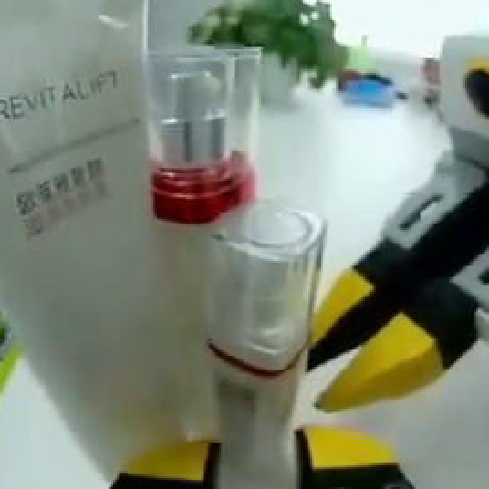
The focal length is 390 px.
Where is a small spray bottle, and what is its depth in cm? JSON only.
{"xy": [267, 245], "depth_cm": 9.6}
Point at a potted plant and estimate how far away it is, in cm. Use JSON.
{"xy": [274, 20], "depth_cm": 76.0}
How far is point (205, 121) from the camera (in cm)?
10.7
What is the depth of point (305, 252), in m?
0.095
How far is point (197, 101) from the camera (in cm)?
10.2
